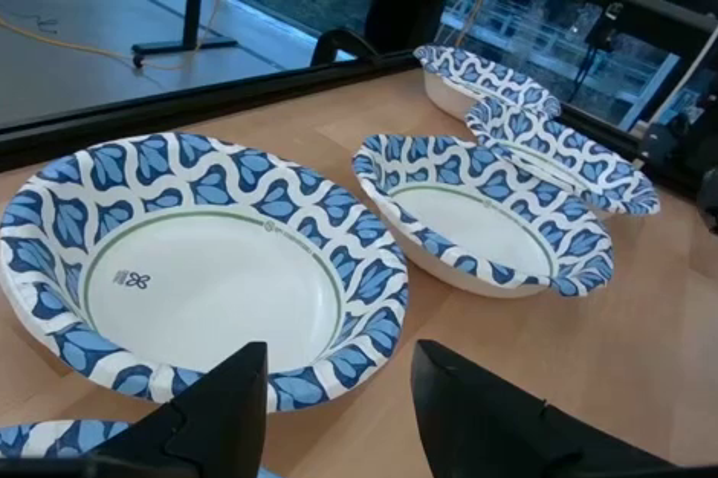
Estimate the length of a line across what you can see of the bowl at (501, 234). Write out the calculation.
True size ≈ 17.6 cm
Opposite edges: (356, 154), (597, 286)
Size in the image = √((597 - 356)² + (286 - 154)²) = 275 px
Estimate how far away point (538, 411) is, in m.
0.07
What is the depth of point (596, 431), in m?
0.07
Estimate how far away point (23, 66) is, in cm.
203.3
